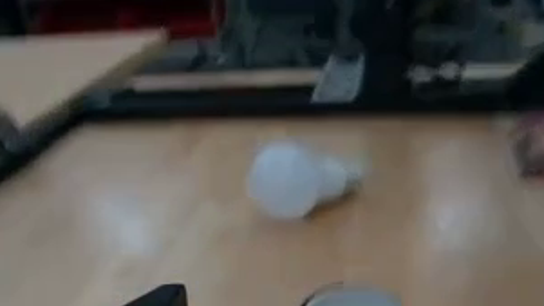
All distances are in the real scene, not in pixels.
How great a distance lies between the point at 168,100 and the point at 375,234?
1.194 feet

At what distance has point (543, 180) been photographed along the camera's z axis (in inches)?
17.84

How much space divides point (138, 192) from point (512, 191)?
306 millimetres

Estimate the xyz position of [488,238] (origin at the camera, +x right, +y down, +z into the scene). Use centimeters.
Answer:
(15.0, 5.8, 38.9)

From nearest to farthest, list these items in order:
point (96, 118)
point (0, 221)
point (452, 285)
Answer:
point (452, 285) < point (0, 221) < point (96, 118)

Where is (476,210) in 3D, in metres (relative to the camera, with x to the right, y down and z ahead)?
(0.152, 0.043, 0.421)

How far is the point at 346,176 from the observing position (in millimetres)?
468

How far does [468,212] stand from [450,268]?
0.074 metres

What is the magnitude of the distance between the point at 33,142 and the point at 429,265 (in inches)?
17.70

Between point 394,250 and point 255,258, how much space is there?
0.095 meters

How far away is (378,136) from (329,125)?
5.9cm

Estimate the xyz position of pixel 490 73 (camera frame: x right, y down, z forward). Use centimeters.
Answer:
(23.9, -8.6, 63.1)

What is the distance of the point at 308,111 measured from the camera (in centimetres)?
63.9

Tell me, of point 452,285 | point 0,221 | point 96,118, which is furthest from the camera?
point 96,118

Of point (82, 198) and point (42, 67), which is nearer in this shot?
point (82, 198)

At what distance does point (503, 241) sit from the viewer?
38.3 centimetres

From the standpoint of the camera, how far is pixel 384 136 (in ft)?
1.851

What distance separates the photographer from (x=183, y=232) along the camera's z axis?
436 mm

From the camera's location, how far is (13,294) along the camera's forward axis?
390mm

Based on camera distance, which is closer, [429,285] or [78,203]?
[429,285]

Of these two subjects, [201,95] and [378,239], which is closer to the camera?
[378,239]

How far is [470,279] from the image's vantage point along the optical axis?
0.350 metres

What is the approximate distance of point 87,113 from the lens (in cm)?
70.7
